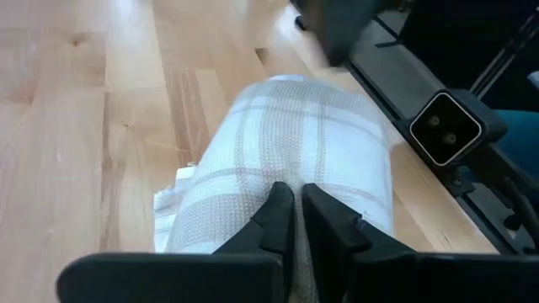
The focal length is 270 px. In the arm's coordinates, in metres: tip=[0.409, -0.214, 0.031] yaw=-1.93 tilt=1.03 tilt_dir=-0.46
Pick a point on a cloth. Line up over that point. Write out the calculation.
Cloth: pixel (300, 135)
Going straight down, the gripper lands at: (280, 237)
Offset right in the image ≈ 0.001 m
Offset up in the image ≈ 0.027 m
Image right, in the arm's axes = (cos(yaw), sin(yaw)) = (cos(-1.93), sin(-1.93)) = (-0.352, -0.936)
Image up, in the arm's axes = (-sin(yaw), cos(yaw)) = (0.936, -0.352)
Move = offset right × image right + offset up × image up = 0.001 × (-0.352, -0.936) + 0.027 × (0.936, -0.352) = (0.025, -0.010) m
Goal = tip + move = (0.409, -0.214) + (0.025, -0.010) = (0.434, -0.224) m
Distance to move = √(0.025² + (-0.010)²) = 0.027 m
Lined up before the move (within 0.02 m)? 0.027 ≥ 0.02, so no
